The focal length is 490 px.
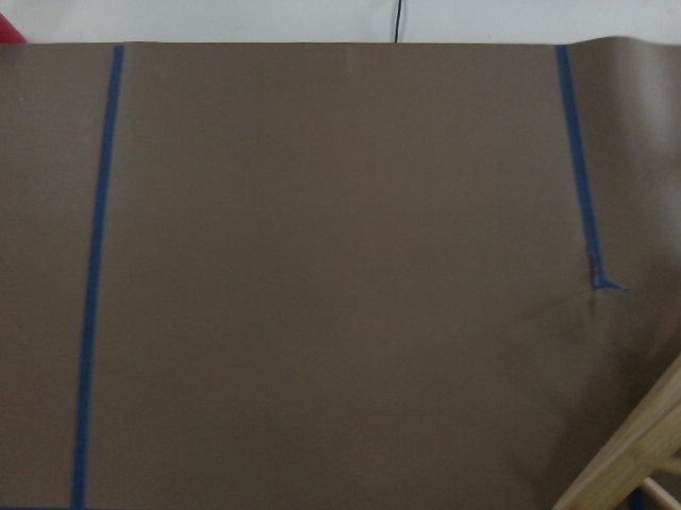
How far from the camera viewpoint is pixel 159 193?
417mm

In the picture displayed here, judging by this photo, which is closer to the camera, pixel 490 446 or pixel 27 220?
pixel 490 446

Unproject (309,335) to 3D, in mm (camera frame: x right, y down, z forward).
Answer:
(-24, 61, 382)

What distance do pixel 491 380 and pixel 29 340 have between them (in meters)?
0.356

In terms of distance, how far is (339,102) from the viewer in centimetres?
44.0

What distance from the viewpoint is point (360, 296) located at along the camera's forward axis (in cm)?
39.2

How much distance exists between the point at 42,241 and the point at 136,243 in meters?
0.079

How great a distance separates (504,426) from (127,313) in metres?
0.300

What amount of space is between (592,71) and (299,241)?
303mm

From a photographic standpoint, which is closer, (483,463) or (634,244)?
(483,463)

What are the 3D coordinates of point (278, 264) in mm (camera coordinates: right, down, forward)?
(-50, 6, 400)

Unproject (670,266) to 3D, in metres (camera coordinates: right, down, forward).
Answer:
(0.266, 0.007, 0.397)

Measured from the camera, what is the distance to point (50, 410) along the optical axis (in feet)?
1.198

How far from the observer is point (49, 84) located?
445 mm

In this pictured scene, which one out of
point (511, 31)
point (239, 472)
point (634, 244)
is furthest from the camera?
point (511, 31)

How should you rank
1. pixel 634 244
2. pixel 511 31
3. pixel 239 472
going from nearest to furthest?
pixel 239 472 < pixel 634 244 < pixel 511 31

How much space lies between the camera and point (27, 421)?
0.363m

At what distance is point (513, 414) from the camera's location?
0.367 metres

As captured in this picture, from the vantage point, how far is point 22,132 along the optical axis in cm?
43.3

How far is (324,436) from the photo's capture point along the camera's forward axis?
361mm

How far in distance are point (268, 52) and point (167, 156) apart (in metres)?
0.134

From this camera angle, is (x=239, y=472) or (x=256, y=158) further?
(x=256, y=158)

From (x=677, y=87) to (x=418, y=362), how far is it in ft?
1.112
